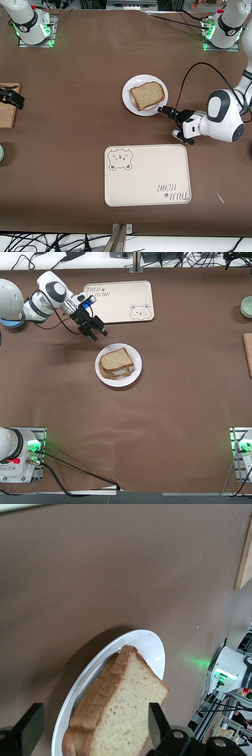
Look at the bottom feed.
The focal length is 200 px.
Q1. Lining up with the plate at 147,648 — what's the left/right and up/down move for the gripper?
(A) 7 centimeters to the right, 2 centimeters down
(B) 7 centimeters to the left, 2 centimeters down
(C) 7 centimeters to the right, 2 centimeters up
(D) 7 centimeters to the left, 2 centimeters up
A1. C

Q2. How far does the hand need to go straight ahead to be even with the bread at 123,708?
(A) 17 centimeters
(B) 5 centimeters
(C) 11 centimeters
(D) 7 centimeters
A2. D

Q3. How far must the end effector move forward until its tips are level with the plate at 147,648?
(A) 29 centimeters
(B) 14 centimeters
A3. B

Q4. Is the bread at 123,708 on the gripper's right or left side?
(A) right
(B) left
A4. A

